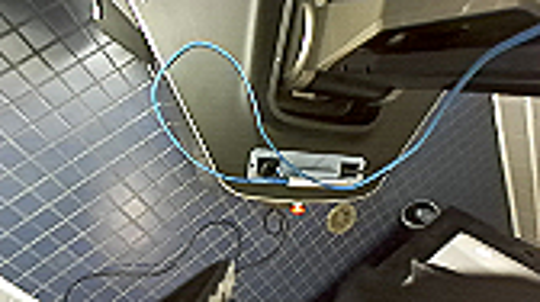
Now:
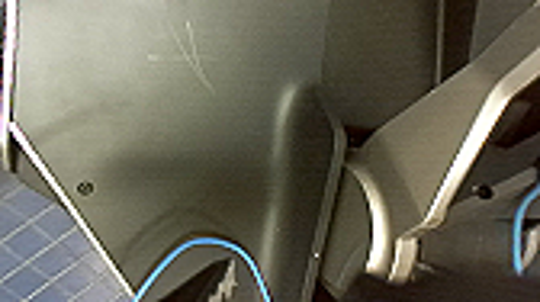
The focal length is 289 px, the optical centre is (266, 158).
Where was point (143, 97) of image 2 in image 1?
out of view
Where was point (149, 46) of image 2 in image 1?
out of view
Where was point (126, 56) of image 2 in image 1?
out of view
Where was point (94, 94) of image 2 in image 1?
out of view
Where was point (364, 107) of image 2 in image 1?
out of view
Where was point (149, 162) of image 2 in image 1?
out of view
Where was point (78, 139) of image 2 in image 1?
out of view
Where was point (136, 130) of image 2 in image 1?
out of view
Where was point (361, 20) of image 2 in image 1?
out of view
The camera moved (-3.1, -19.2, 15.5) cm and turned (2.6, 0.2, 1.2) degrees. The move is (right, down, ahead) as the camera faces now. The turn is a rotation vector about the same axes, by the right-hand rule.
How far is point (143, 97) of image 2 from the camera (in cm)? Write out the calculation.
Match in image 1: out of view, so can't triangulate
Depth ≈ 20.7 cm
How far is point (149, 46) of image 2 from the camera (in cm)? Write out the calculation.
Match in image 1: out of view, so can't triangulate
Depth ≈ 20.5 cm
